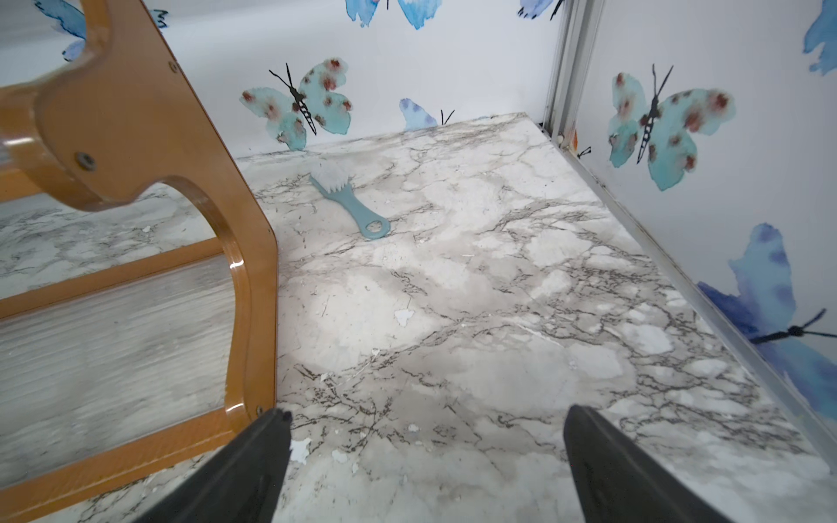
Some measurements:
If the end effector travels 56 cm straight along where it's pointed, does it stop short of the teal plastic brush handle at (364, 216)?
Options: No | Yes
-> No
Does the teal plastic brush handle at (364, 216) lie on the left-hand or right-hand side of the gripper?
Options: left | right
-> left
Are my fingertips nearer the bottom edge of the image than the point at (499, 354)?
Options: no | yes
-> yes
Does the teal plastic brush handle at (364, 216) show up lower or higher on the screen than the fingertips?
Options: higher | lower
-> higher
